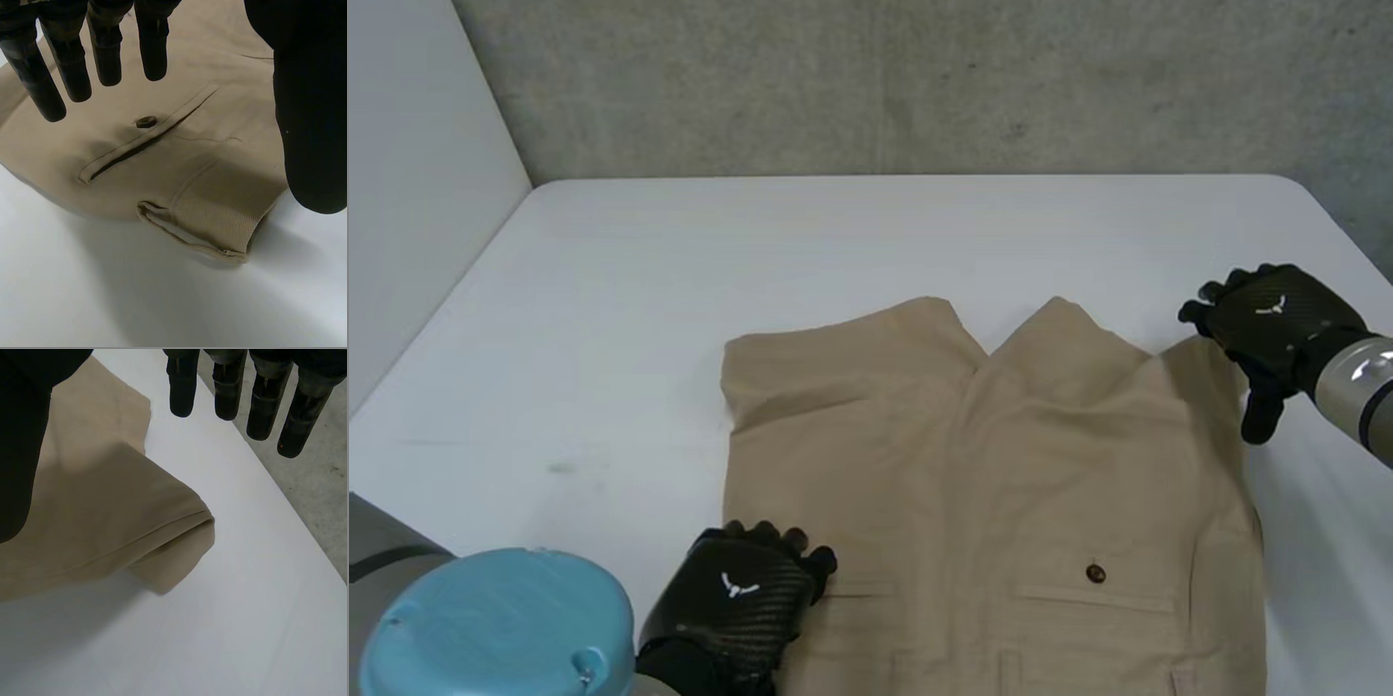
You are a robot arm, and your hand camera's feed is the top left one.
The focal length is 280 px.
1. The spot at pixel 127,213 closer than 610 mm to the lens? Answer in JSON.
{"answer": true}
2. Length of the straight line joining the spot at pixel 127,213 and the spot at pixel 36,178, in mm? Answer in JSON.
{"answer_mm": 130}
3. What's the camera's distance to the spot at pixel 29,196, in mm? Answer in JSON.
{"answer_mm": 327}
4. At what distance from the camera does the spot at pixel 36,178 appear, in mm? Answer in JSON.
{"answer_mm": 330}
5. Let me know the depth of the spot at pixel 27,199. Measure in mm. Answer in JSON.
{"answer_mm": 325}
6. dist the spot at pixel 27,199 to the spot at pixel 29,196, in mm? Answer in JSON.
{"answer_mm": 4}
